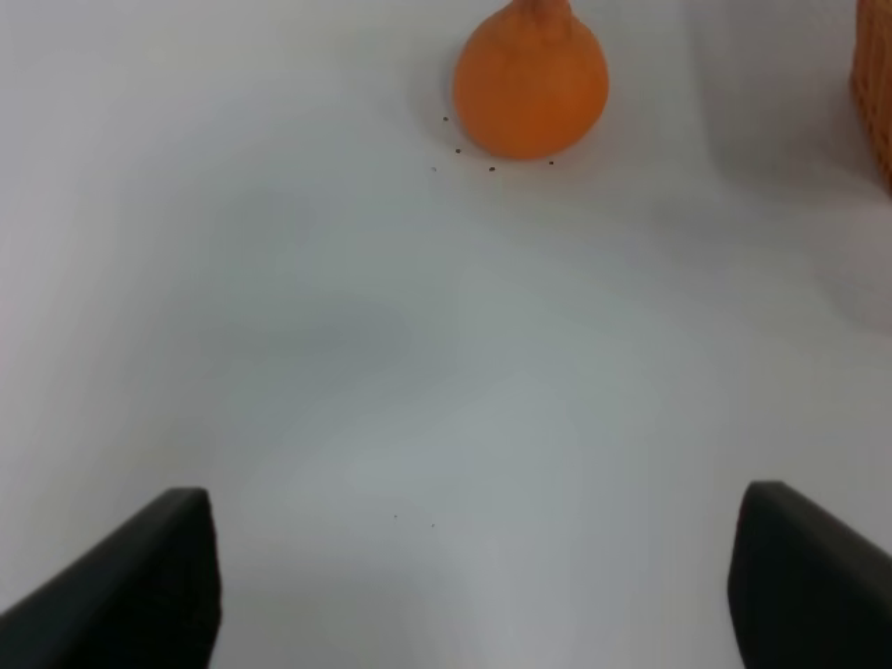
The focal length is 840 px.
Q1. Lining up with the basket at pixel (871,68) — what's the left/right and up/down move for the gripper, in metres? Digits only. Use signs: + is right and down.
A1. +0.223, -0.030

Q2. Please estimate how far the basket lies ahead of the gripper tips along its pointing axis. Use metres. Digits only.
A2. 0.373

